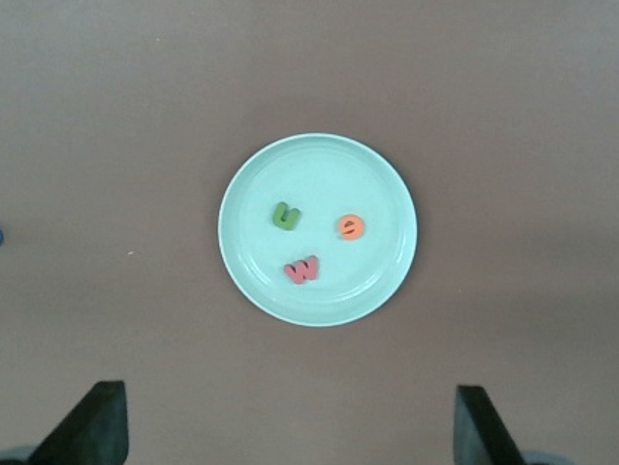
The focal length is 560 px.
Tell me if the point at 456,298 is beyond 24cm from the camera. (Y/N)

Y

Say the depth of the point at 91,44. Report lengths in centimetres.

~55.3cm

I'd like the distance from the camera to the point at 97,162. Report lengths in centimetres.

~58.3cm

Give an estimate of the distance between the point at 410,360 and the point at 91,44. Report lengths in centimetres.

~46.5cm

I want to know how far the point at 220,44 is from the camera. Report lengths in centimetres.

~54.3cm

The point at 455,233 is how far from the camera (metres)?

~0.571m

